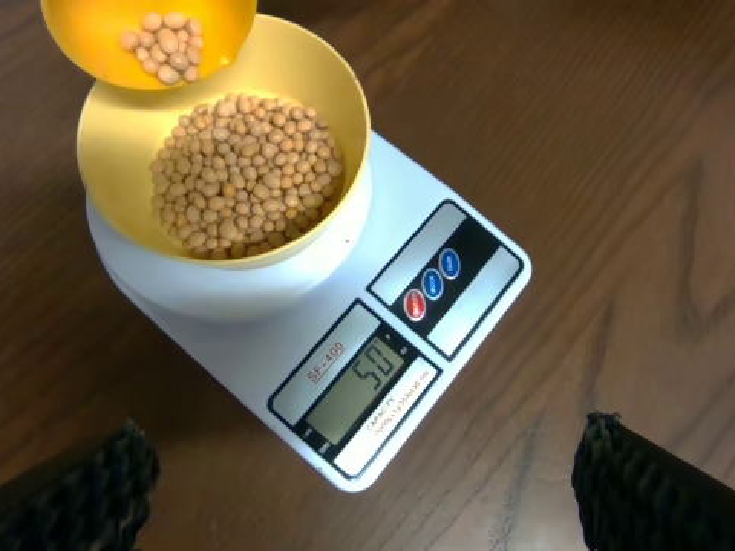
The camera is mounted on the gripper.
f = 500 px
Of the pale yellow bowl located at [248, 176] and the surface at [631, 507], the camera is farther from the pale yellow bowl located at [248, 176].
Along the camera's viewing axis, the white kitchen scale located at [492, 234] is 10.4 inches out.
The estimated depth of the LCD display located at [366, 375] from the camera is 9.4 inches.
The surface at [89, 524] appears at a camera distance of 3.3 inches.
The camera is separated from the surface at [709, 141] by 12.2 inches.
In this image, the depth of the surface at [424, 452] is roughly 9.7 inches.
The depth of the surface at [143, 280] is 9.0 inches.
